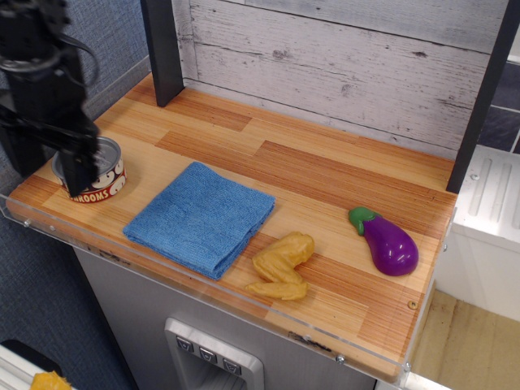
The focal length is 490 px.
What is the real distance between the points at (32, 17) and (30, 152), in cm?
12.8
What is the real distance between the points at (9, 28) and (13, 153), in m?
0.110
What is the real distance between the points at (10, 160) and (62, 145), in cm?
5.9
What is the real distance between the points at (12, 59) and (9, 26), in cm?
2.3
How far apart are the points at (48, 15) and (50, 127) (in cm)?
7.7
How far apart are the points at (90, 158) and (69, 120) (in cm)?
3.1
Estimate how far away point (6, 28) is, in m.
0.308
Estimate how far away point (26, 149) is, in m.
0.395
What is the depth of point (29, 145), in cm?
39.7
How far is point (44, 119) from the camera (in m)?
0.348
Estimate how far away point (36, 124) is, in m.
0.352
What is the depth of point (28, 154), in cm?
39.8
